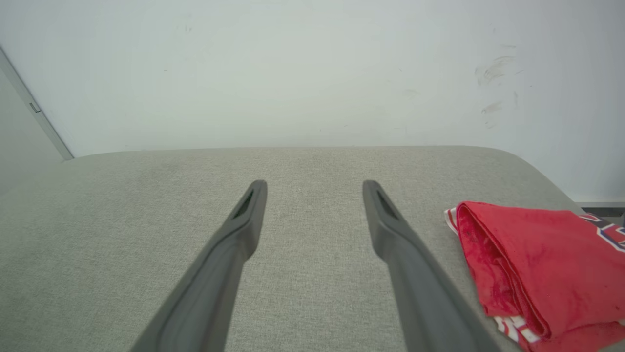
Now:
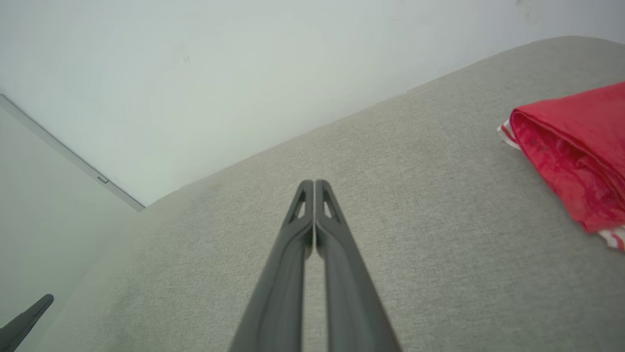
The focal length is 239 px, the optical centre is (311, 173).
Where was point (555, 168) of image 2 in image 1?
[478, 258]
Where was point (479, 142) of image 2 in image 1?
[428, 215]
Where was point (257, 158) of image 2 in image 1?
[226, 154]
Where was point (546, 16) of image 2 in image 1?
[500, 129]
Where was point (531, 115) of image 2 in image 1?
[473, 212]
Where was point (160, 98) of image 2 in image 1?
[143, 52]
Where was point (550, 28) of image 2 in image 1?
[499, 139]
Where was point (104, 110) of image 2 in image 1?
[73, 37]
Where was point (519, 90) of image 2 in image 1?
[466, 184]
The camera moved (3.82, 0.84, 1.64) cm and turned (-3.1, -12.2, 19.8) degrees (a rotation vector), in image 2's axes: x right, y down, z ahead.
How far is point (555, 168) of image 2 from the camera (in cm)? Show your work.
In image 1: (478, 258)
Lens distortion: too large to triangulate
Depth ≈ 17.8 cm
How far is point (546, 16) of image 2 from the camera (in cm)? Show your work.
In image 1: (500, 129)
Lens distortion: too large to triangulate
Depth ≈ 47.9 cm
